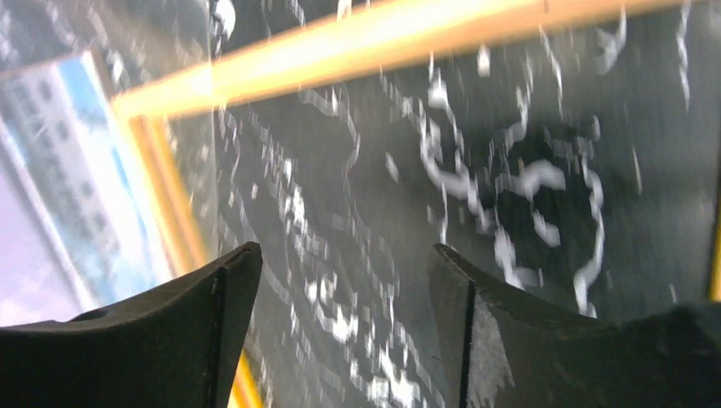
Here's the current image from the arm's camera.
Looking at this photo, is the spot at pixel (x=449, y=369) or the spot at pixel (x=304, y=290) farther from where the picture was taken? the spot at pixel (x=304, y=290)
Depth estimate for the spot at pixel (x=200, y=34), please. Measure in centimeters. 20.9 cm
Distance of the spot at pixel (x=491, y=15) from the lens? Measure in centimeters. 12.0 cm
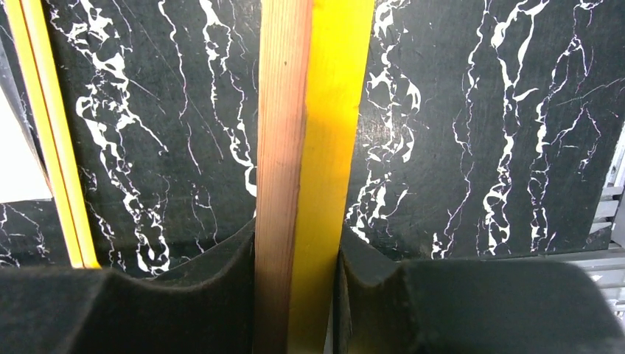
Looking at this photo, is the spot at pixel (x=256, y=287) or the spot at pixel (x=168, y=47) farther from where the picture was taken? the spot at pixel (x=168, y=47)
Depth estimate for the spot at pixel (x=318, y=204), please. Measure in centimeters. 8.9 cm
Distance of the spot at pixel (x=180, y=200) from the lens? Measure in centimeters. 34.2 cm
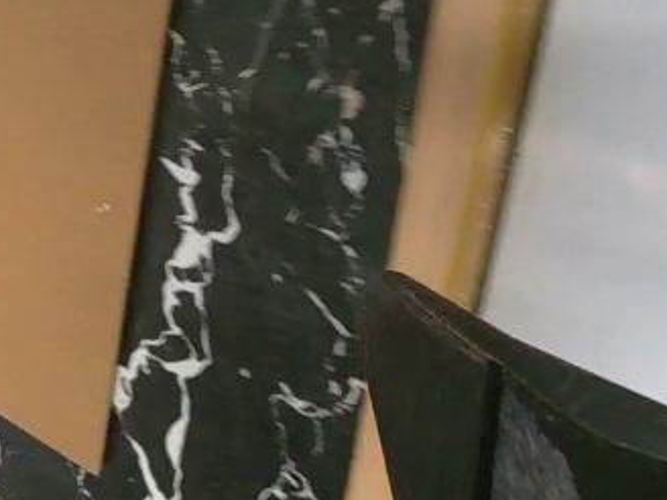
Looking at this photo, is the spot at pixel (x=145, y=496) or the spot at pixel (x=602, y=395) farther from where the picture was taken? the spot at pixel (x=145, y=496)
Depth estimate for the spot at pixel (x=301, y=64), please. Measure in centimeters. 24.4 cm
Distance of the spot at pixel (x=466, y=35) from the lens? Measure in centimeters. 20.5 cm
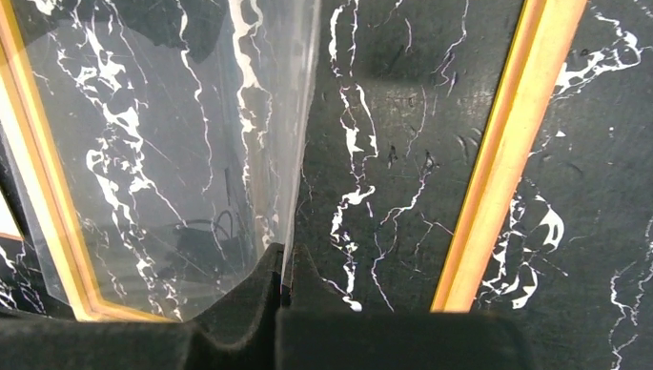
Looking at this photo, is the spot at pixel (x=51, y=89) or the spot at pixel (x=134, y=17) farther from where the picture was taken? the spot at pixel (x=51, y=89)
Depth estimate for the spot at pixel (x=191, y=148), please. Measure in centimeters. 27.6 cm
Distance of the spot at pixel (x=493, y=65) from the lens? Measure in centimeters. 20.9 cm
